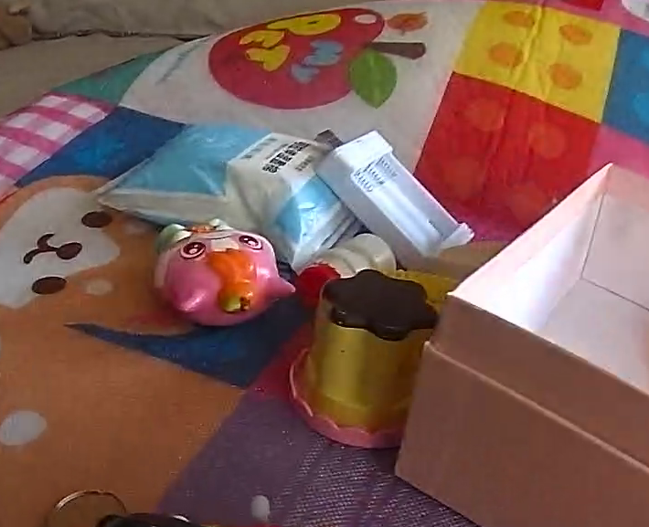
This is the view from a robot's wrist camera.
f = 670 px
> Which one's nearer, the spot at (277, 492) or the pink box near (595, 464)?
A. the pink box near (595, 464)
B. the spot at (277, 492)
A
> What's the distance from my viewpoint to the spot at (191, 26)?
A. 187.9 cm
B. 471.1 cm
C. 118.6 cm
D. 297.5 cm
C
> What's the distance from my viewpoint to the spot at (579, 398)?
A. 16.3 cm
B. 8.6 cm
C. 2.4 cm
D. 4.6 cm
A
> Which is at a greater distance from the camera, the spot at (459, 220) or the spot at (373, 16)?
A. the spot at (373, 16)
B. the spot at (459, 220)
A
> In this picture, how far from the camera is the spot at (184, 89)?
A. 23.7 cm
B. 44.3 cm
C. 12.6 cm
B
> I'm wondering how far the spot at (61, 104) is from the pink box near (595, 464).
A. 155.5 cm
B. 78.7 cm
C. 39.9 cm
C
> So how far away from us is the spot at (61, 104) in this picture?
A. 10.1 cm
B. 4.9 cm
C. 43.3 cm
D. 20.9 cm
C
